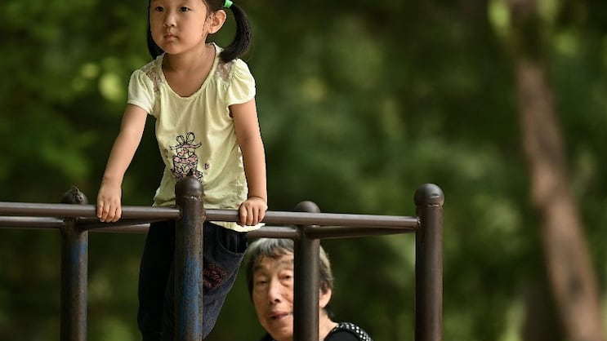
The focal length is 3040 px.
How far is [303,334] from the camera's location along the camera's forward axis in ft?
27.4

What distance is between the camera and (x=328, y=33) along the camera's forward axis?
25.9 meters

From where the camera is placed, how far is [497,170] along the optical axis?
27.1m

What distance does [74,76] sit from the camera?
17.3m

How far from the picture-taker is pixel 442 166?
1062 inches

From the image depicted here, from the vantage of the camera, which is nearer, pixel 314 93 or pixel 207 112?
pixel 207 112

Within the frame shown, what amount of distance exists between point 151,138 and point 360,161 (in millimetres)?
5625

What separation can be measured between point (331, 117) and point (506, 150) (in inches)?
77.5

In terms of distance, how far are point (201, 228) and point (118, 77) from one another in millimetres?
9186

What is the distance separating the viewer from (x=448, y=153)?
89.1 feet

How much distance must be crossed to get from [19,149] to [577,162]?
12410mm

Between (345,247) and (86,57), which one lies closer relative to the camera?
(86,57)

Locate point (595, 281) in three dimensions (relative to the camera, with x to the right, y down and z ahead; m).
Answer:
(2.33, 0.89, 24.31)

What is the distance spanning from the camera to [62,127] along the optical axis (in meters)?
17.1

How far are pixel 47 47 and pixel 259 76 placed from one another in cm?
459

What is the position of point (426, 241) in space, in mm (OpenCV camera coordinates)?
(317, 185, 7873)

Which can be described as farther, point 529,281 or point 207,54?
point 529,281

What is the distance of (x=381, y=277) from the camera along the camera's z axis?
26.1m

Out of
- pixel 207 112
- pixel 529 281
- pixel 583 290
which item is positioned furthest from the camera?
pixel 529 281

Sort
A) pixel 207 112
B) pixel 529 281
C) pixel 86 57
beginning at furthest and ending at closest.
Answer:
pixel 529 281 → pixel 86 57 → pixel 207 112

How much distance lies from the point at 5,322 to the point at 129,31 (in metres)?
8.46

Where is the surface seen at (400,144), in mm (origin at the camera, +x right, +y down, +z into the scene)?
(887, -235, 27745)

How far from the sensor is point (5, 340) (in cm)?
2360
